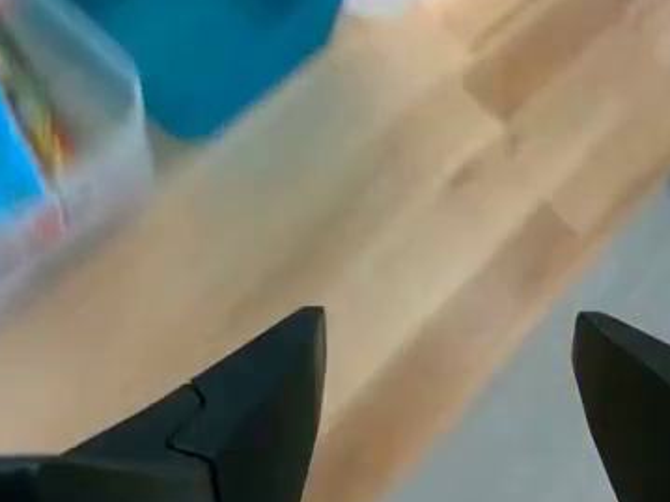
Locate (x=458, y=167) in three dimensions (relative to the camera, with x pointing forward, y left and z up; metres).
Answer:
(0.330, -0.069, 0.047)

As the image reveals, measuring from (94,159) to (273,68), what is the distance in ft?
0.350

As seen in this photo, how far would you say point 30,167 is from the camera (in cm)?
25.2

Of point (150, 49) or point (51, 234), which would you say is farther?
point (150, 49)

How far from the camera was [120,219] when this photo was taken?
1.007 ft

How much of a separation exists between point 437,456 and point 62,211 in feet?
0.654

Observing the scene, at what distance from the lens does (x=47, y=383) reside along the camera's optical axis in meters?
0.285

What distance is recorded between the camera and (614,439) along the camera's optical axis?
88mm

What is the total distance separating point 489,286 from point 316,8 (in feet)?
0.547

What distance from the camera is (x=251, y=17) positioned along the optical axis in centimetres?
34.5

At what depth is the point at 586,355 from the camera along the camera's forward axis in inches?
3.88

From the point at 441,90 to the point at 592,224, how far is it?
0.379 feet

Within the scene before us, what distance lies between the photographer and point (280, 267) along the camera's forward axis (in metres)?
0.307

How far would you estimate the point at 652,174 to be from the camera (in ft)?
1.103

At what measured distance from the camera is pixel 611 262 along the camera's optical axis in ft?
1.051

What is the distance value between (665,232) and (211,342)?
0.254 meters

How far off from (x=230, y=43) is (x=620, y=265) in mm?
249

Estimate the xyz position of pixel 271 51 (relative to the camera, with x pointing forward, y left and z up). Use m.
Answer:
(0.303, 0.031, 0.099)

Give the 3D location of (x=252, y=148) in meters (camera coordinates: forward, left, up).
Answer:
(0.323, 0.042, 0.054)

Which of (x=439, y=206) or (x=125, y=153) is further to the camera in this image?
(x=439, y=206)
